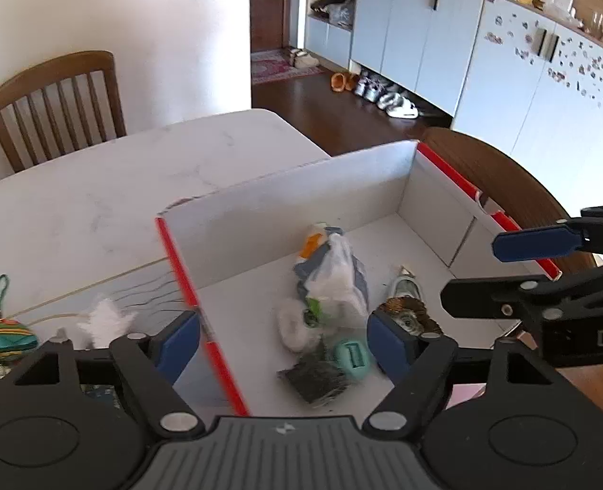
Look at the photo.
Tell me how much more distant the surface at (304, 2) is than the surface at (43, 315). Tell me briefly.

About 219.8 cm further away.

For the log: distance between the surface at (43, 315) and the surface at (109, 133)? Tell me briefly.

96.8 cm or so.

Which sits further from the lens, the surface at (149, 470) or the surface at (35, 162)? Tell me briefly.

The surface at (35, 162) is farther.

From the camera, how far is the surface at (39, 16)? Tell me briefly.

Looks like 70.1 cm.

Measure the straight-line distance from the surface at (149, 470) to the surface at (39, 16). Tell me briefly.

Close to 125.7 cm.

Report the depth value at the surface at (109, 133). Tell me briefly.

Maybe 106.5 cm.

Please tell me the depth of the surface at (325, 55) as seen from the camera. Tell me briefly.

Around 266.2 cm.

